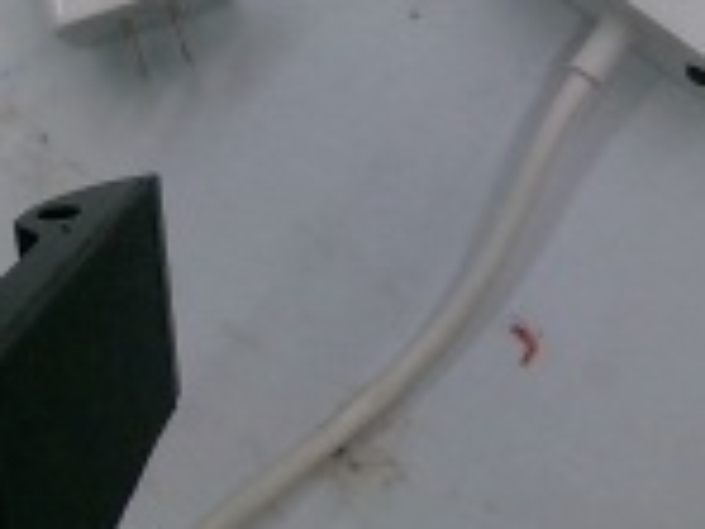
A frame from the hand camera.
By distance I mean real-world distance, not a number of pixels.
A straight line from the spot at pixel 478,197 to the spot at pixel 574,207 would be 1 inch long.
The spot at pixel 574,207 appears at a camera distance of 11 inches.
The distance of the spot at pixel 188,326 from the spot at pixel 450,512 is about 3 inches.
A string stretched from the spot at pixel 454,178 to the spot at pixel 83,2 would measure 4 inches.
